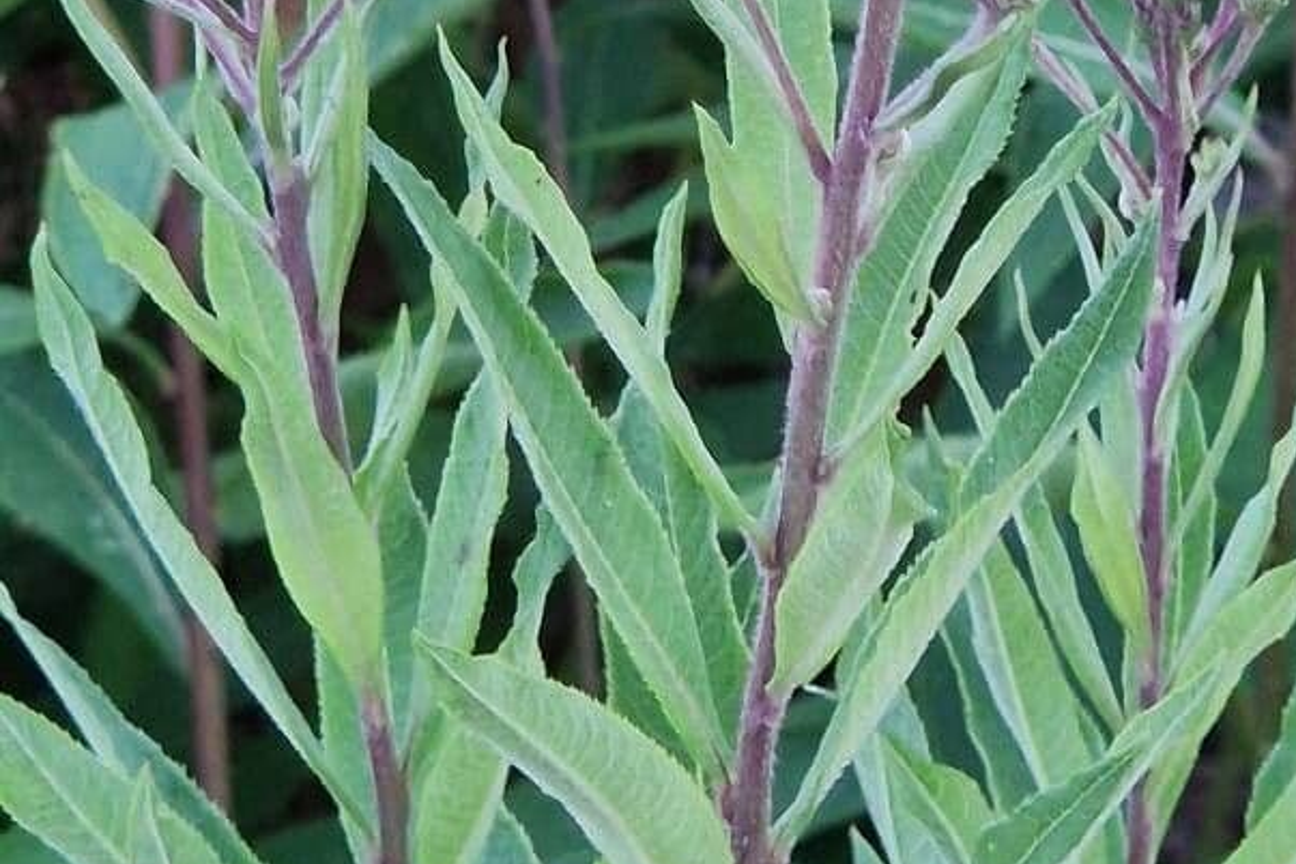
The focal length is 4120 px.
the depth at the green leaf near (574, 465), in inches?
17.7 in

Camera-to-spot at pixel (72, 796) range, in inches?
17.6 in

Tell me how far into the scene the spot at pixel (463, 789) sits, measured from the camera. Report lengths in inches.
19.5 in

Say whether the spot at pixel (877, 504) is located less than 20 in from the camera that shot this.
yes

